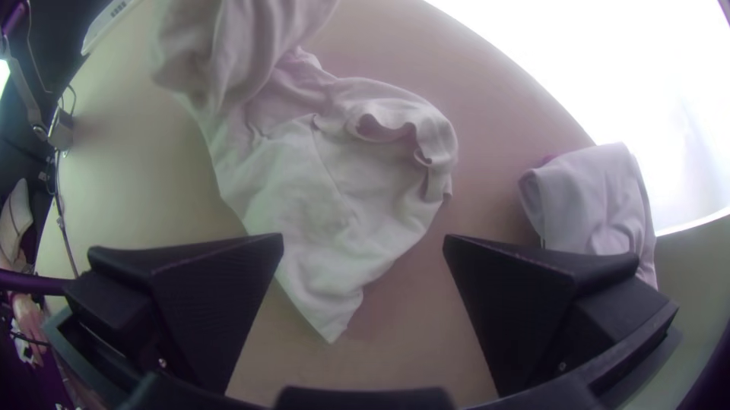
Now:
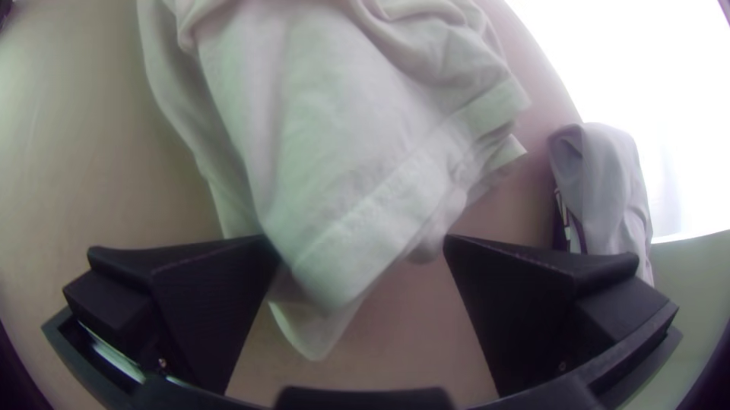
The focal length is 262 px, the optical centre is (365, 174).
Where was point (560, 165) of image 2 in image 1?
[529, 204]
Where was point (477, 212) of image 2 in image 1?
hidden
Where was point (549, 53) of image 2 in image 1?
[543, 78]
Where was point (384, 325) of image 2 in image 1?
[387, 325]
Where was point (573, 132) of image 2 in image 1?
[533, 177]
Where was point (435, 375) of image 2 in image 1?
[429, 361]
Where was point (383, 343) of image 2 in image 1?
[388, 336]
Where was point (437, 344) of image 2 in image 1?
[427, 339]
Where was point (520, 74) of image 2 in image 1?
[501, 124]
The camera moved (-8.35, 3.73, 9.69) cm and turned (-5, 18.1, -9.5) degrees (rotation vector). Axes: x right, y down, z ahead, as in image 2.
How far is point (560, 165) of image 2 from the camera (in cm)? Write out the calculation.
Match in image 1: (529, 204)
Lens distortion: too large to triangulate
Depth by eye ≈ 18.0 cm
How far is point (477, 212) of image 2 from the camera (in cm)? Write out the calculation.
Match in image 1: hidden, so can't triangulate
Depth by eye ≈ 16.8 cm
